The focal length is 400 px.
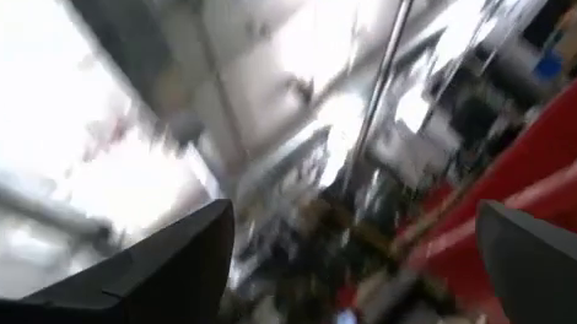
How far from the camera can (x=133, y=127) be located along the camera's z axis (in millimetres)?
2961

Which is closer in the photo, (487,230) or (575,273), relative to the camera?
(575,273)

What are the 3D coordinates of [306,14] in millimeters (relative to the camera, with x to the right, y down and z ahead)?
(160, -1305, 3488)

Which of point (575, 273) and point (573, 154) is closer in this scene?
point (575, 273)

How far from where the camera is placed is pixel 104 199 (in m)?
3.281

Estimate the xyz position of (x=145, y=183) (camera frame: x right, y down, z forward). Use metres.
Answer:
(-1.199, 0.178, 3.491)

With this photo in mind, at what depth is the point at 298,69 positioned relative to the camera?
399.9 cm

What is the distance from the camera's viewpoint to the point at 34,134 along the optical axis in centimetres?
253.8

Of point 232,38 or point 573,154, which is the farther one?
point 232,38

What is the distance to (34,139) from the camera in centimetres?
256.3

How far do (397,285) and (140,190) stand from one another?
275.0 cm

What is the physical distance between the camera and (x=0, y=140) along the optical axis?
7.949ft

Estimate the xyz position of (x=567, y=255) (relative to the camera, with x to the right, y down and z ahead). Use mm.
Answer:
(51, 17, 70)

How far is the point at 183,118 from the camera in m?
2.823

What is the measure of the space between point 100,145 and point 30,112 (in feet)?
1.793

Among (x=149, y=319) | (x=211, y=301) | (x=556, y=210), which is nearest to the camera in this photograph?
(x=149, y=319)

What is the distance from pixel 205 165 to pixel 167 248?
3648 mm

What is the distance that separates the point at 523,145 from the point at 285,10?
9.602 ft

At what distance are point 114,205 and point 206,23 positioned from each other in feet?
5.454

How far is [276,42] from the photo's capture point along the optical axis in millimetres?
3510

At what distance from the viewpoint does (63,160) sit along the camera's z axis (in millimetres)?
2793

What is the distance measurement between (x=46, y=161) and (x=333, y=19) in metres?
2.630

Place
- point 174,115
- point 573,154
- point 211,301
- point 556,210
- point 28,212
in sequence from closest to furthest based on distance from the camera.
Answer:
point 211,301 < point 556,210 < point 573,154 < point 28,212 < point 174,115
